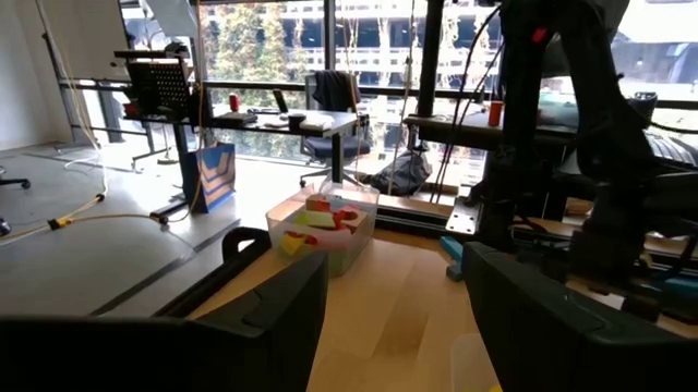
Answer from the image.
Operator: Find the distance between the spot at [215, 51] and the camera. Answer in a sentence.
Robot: Seen from the camera, the spot at [215, 51] lies at a depth of 3.69 m.
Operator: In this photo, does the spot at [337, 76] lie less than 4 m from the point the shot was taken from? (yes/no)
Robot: yes
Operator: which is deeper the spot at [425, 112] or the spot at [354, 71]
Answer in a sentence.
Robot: Measured from the camera, the farther of the spot at [425, 112] and the spot at [354, 71] is the spot at [354, 71].
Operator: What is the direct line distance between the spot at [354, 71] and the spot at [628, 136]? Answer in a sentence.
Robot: A straight line from the spot at [354, 71] to the spot at [628, 136] would be 3.25 m long.
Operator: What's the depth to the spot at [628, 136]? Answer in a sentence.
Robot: From where the picture was taken, the spot at [628, 136] is about 0.41 m away.
